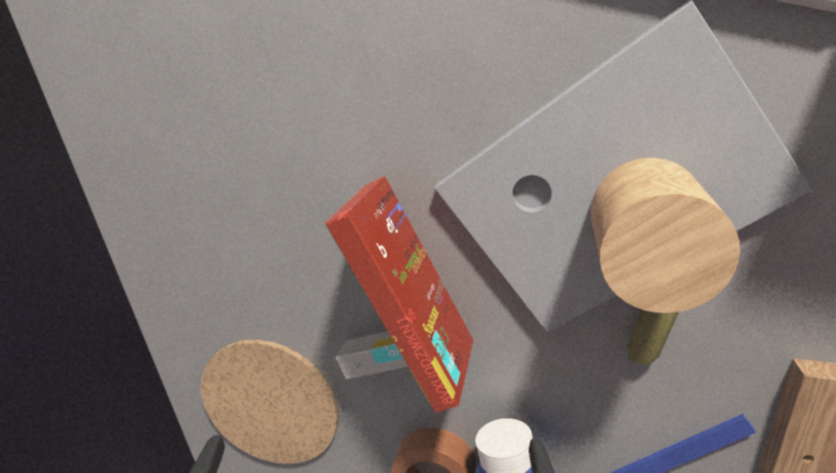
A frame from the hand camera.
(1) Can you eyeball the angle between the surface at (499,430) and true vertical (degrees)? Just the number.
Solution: 0
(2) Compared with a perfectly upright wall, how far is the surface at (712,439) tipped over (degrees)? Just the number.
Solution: 89
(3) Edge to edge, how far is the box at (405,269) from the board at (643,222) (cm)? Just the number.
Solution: 2.2
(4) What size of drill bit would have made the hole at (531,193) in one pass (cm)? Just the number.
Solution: 1.8
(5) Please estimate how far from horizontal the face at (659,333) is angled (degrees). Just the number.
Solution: 2
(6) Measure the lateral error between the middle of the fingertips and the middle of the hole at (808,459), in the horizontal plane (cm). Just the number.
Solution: 21.0
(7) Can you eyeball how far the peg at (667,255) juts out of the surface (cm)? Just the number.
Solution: 5.3
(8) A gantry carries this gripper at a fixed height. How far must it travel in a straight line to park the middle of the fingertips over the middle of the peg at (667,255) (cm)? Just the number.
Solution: 8.0
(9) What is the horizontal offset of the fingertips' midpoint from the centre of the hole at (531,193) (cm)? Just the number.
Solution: 3.0
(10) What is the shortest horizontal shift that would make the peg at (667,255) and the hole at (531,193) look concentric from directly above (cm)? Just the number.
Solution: 5.2
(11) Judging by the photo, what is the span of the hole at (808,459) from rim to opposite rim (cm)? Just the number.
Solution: 0.5
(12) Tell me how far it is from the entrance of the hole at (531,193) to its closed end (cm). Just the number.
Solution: 0.6
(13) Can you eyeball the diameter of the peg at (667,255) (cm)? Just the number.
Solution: 4.8
